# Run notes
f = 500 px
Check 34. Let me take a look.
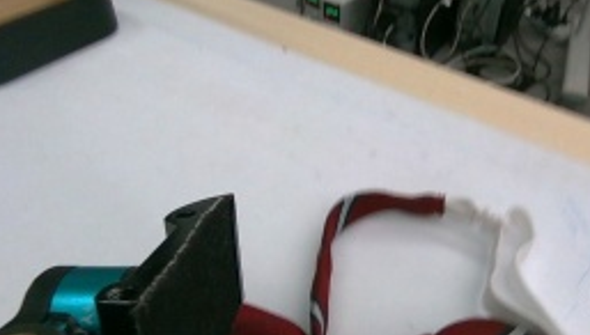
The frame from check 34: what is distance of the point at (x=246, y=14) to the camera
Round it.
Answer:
38 cm
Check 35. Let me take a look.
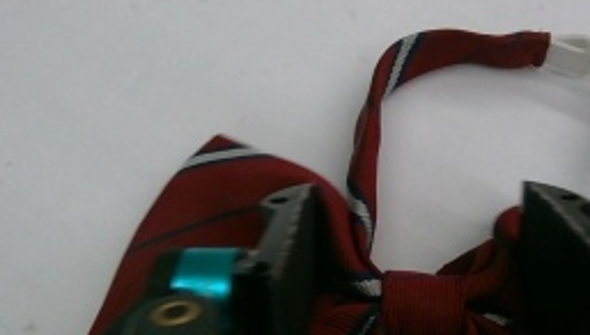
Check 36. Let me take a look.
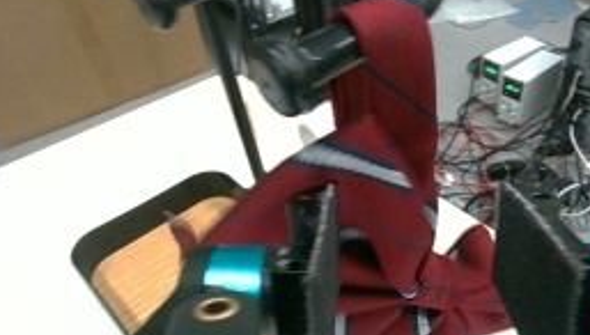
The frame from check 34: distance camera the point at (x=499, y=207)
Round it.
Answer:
20 cm
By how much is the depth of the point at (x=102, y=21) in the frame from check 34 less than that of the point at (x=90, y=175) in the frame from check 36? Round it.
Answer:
8 cm
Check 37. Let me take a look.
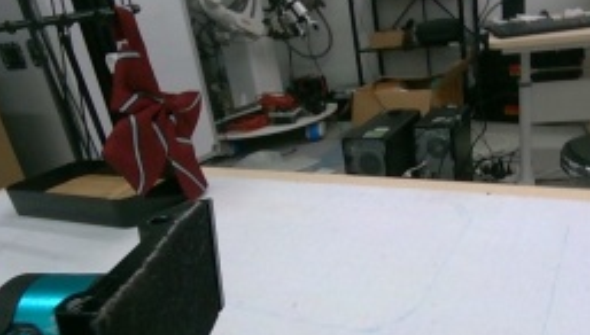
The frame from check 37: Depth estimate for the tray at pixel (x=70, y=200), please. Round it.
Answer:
52 cm
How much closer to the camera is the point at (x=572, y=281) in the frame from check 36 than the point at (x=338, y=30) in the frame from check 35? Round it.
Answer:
9 cm
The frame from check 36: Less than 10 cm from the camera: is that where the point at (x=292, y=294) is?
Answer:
Yes
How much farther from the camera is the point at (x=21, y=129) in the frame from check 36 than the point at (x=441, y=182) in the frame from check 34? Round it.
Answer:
147 cm
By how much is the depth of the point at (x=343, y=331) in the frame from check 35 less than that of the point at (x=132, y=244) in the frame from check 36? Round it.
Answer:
23 cm
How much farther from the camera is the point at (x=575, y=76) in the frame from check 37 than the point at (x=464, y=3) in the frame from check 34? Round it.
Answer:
82 cm
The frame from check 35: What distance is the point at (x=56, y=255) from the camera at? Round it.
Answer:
12 cm
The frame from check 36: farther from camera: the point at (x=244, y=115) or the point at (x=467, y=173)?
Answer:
The point at (x=467, y=173)
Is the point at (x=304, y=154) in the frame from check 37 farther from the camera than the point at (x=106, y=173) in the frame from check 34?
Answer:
Yes
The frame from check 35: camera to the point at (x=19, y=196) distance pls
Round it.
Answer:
13 cm
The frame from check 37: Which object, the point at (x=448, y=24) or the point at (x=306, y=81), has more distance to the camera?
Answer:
The point at (x=306, y=81)
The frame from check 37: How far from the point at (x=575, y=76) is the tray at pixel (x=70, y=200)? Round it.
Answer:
249 cm
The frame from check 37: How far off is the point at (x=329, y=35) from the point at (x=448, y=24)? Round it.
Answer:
95 cm
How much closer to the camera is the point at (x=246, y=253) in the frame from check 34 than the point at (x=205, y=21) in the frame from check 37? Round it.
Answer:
289 cm
